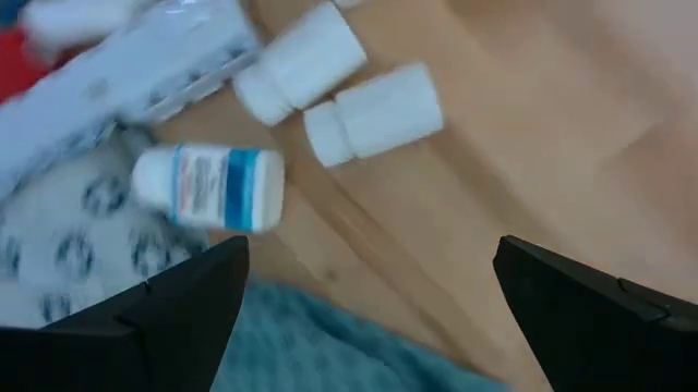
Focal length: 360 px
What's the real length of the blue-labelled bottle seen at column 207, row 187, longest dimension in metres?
0.093 m
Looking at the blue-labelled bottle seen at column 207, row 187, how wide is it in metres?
0.049 m
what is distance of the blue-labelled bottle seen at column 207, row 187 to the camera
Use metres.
0.203 m
